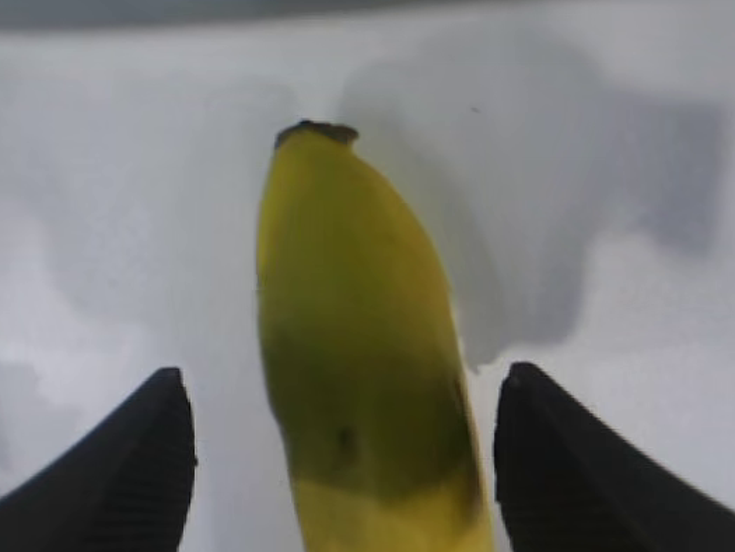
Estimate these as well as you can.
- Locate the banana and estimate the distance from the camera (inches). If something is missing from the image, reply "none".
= (x=364, y=408), 4 in
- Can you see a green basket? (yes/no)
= no
